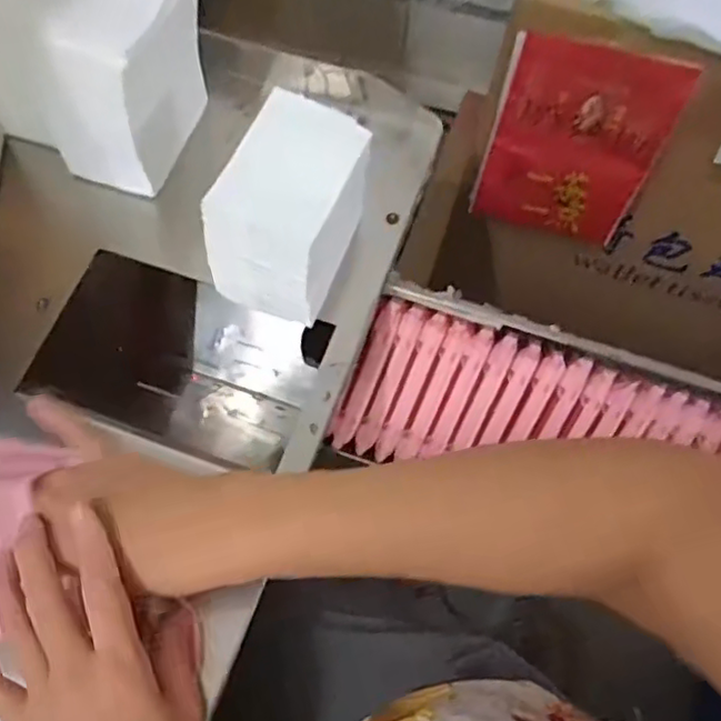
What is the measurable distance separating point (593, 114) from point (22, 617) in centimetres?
51.6

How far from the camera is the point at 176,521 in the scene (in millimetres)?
351

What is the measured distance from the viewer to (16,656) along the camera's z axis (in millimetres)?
302

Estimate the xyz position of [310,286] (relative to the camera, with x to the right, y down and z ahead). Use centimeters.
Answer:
(-3.2, -4.2, 42.2)

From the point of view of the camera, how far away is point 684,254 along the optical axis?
66.0cm

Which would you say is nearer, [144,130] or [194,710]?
[194,710]

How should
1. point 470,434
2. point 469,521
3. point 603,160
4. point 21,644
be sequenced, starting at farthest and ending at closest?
point 603,160
point 470,434
point 469,521
point 21,644

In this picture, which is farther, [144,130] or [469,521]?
[144,130]

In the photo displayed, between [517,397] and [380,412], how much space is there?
99mm

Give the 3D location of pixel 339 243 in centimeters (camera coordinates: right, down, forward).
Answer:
(-1.6, -7.2, 45.4)

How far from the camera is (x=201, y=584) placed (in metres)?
0.35

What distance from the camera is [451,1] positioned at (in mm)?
919

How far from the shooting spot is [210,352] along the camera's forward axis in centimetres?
60.9

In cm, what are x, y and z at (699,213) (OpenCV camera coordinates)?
(27.9, -11.6, 62.4)

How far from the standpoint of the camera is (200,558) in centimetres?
35.1

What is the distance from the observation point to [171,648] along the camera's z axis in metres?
0.33

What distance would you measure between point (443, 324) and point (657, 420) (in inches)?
6.35

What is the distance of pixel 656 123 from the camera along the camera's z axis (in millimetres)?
550

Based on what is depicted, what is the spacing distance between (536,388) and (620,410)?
2.35 inches

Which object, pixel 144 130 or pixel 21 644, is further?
pixel 144 130

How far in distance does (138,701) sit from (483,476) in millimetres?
213

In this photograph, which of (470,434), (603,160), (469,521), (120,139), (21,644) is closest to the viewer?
(21,644)

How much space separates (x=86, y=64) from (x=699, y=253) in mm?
526
